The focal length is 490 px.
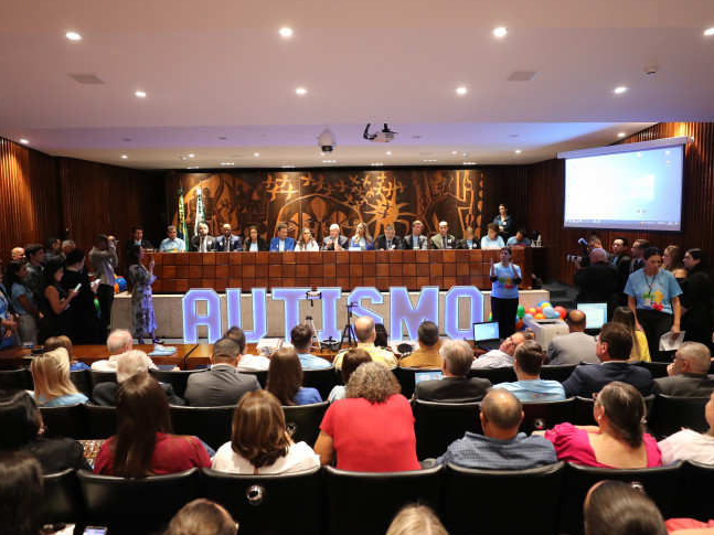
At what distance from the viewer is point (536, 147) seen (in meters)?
9.80

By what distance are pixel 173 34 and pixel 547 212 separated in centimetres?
1054

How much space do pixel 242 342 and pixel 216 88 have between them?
2.35 metres

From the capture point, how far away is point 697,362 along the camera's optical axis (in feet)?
9.68

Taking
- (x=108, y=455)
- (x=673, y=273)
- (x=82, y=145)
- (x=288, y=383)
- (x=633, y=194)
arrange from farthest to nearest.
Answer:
(x=82, y=145), (x=633, y=194), (x=673, y=273), (x=288, y=383), (x=108, y=455)

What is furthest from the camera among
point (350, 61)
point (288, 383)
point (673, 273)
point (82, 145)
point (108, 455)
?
point (82, 145)

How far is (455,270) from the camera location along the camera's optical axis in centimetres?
792

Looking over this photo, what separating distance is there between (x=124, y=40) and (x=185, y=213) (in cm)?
1052

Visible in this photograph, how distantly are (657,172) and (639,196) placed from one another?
1.35ft

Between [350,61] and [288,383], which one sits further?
[350,61]

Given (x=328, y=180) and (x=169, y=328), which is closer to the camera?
(x=169, y=328)

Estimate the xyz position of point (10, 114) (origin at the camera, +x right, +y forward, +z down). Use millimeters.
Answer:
(-3846, 5338, -1703)

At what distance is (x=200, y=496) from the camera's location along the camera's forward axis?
1.98 meters

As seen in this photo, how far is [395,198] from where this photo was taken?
1323cm

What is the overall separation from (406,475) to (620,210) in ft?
21.7

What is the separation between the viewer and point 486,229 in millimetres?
13218

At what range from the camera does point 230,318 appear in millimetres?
6448

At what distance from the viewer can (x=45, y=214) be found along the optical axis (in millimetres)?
9278

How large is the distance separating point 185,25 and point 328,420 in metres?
2.49

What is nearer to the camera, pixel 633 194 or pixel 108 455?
pixel 108 455

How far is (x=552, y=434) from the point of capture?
2.26m

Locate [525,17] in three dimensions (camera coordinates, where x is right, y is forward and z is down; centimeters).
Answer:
(102, 294, -151)

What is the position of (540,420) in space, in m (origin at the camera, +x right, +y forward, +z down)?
(0.99, 2.70, 0.83)
